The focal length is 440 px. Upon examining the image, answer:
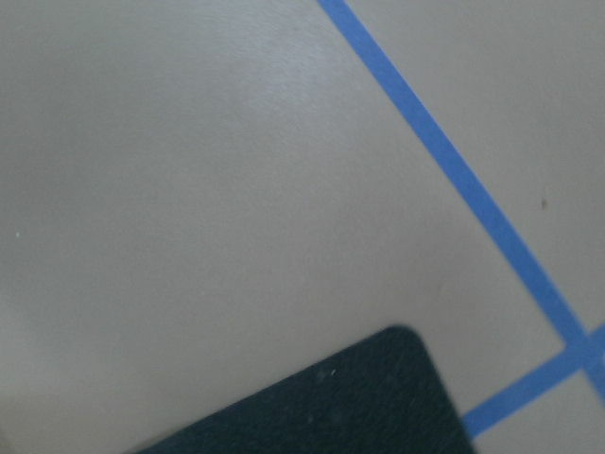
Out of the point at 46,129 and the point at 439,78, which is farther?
the point at 46,129

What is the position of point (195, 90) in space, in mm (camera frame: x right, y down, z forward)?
(-52, -66, 212)

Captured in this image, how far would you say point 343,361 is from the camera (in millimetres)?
193

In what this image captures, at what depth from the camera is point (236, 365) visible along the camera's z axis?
0.199 meters

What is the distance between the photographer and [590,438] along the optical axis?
0.179 meters

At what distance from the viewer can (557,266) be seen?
18.6 cm

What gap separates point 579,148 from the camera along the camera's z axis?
0.189 metres

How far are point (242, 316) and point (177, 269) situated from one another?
0.126 ft

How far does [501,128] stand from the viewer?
0.194 meters

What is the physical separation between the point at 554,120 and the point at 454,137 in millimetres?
43

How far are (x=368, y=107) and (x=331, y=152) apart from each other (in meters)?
0.027

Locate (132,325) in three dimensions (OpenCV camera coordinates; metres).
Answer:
(-0.080, 0.048, 0.206)

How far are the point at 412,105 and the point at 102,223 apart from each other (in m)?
0.158

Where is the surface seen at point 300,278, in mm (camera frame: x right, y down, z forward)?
(-1, 24, 199)

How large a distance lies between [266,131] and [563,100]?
0.134 m

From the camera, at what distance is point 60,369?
20.9 centimetres

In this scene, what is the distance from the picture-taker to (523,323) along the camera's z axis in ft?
0.610

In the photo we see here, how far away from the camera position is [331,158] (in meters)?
0.202

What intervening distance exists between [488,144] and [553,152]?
0.091 ft

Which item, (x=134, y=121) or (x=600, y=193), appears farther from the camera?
(x=134, y=121)
